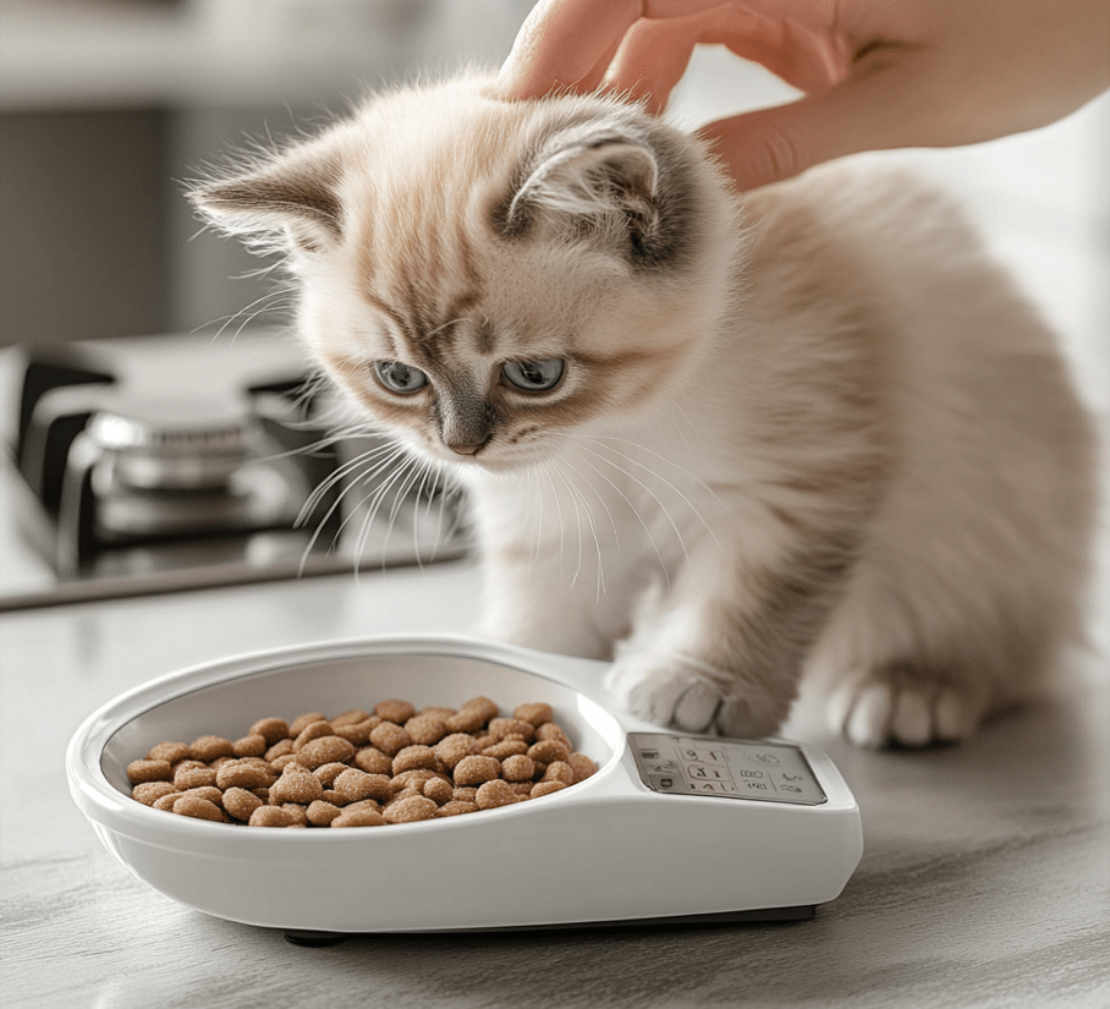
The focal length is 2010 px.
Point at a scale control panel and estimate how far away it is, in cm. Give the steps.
Location: (726, 769)
Edge pixels: (633, 755), (819, 784)
Size in the image = √((819 − 633)² + (784 − 755)²) = 188 px
Physical size ≈ 5.0 cm
Depth = focal length × physical size / size in the image = 2010 × 5.0 / 188 = 53.5 cm
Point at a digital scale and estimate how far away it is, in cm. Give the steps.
Location: (500, 856)
Edge pixels: (72, 777), (861, 838)
Size in the image = √((861 − 72)² + (838 − 777)²) = 791 px
Physical size ≈ 20.2 cm
Depth = focal length × physical size / size in the image = 2010 × 20.2 / 791 = 51.3 cm
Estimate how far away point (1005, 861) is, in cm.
56.0
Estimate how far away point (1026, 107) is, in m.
0.627
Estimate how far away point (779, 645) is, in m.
0.608
